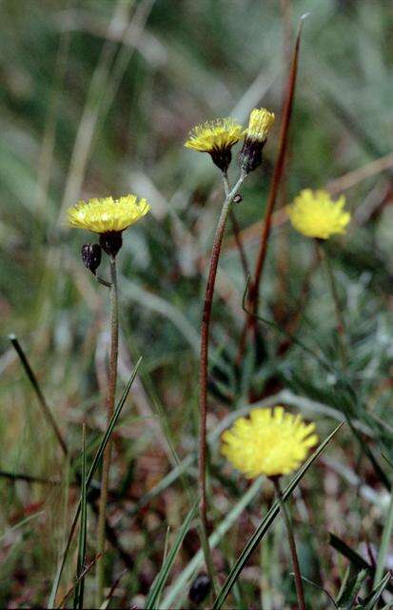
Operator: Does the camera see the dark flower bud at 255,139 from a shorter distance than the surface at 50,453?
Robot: Yes.
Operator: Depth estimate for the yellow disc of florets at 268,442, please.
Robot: 268 mm.
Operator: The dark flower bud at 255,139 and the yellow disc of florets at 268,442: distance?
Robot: 76 mm.
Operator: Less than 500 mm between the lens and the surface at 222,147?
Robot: Yes.
